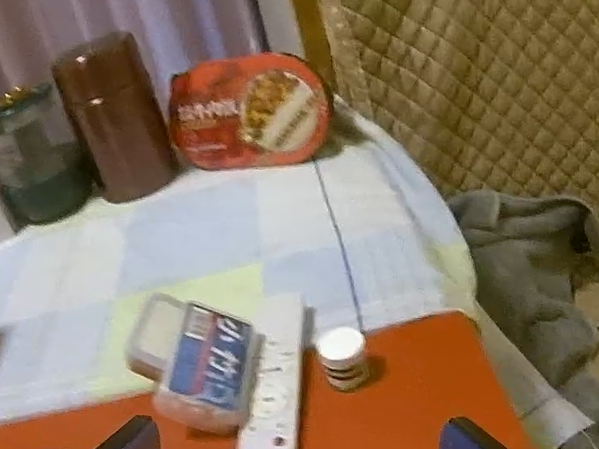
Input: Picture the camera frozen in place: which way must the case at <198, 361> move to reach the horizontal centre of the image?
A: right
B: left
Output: A
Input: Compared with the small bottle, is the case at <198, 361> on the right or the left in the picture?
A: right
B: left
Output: B
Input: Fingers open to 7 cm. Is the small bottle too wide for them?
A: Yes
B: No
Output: B
